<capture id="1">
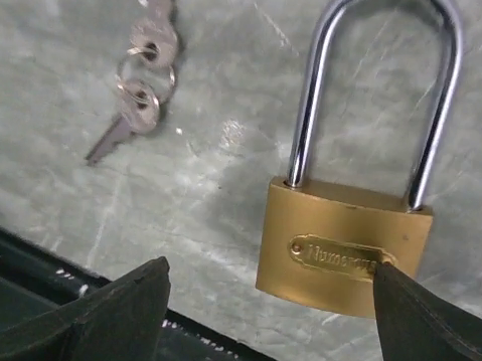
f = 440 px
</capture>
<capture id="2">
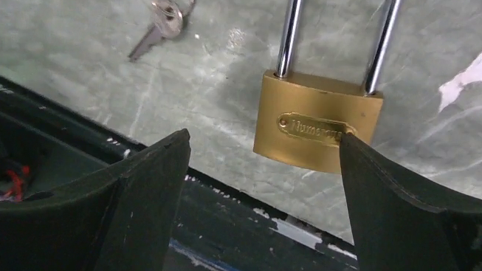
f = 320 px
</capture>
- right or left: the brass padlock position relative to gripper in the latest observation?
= right
